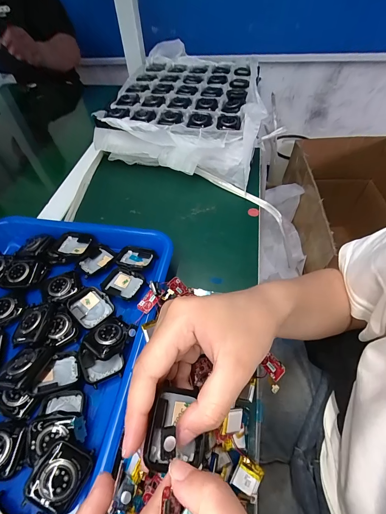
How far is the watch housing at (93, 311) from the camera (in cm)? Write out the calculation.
Edges: (75, 319), (106, 295)
Physical size ≈ 4.2 cm
Apparent size = √((106 − 75)² + (319 − 295)²) = 39 px
Focal length ≈ 260 px
Distance = focal length × physical size ÷ apparent size = 260 × 4.2 ÷ 39 = 28.0 cm
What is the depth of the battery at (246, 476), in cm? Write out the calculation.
Edges: (253, 462), (241, 492)
Physical size ≈ 2.4 cm
Apparent size = √((253 − 241)² + (492 − 462)²) = 32 px
Distance = focal length × physical size ÷ apparent size = 260 × 2.4 ÷ 32 = 19.5 cm
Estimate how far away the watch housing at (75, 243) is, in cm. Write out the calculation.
Edges: (54, 243), (90, 246)
Physical size ≈ 4.4 cm
Apparent size = √((90 − 54)² + (246 − 243)²) = 36 px
Distance = focal length × physical size ÷ apparent size = 260 × 4.4 ÷ 36 = 31.8 cm
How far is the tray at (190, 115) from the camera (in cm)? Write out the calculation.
Edges: (93, 113), (254, 150)
Physical size ≈ 31.3 cm
Apparent size = √((254 − 93)² + (150 − 113)²) = 165 px
Distance = focal length × physical size ÷ apparent size = 260 × 31.3 ÷ 165 = 49.3 cm
